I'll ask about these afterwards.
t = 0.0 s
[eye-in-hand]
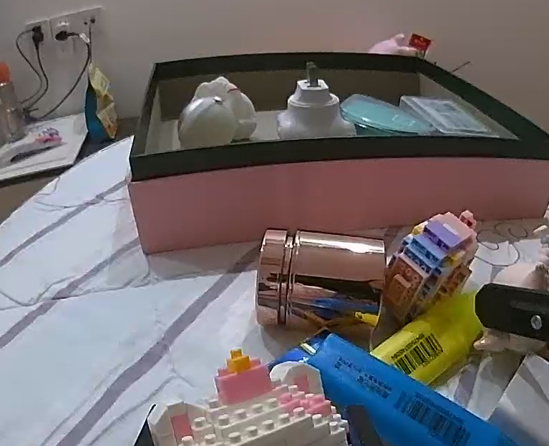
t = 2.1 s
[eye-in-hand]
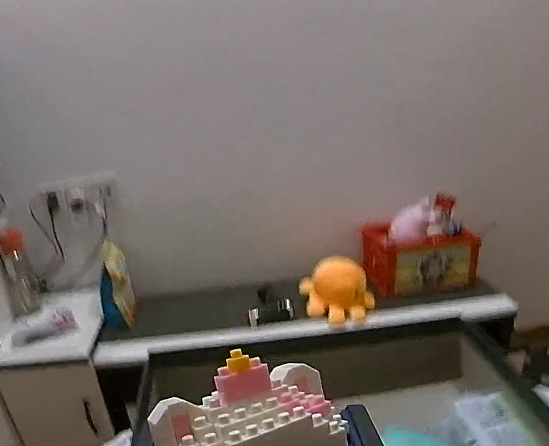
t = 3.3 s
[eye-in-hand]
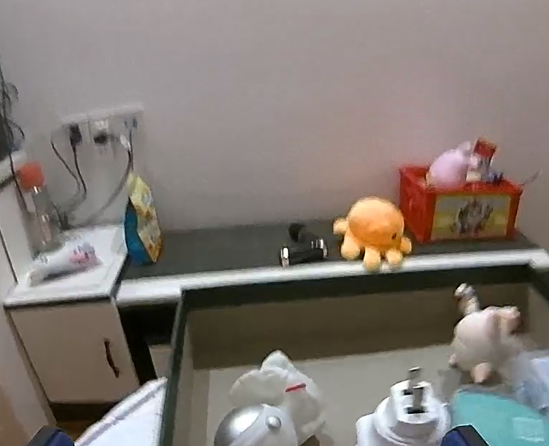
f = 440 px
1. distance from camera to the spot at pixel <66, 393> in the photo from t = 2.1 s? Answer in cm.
94.6
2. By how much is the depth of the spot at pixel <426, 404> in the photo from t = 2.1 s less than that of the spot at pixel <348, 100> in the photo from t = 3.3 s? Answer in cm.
88.4
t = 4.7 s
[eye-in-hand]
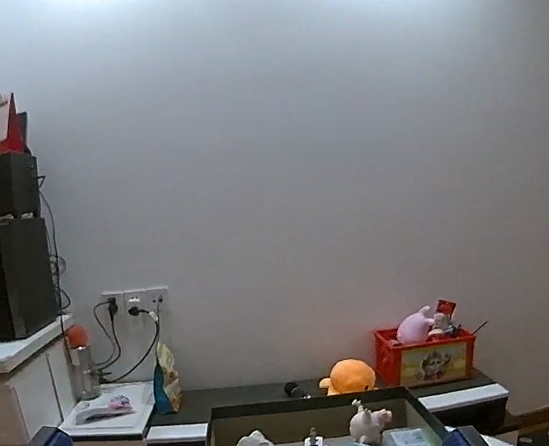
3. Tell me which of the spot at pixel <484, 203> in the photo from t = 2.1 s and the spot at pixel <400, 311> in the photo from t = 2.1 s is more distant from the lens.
spot at pixel <484, 203> in the photo from t = 2.1 s
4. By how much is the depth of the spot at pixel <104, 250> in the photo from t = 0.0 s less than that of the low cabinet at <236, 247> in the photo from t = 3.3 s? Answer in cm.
93.0
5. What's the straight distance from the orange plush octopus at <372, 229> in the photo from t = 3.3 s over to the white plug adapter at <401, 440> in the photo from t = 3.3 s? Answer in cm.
88.4
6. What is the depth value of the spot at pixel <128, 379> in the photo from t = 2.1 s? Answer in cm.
98.9
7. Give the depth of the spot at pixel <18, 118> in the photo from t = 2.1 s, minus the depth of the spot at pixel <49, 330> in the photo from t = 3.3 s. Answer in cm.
16.7
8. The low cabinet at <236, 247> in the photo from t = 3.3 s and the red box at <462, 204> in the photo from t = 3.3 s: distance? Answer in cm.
62.2
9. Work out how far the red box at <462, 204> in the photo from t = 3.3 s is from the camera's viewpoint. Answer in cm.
112.4
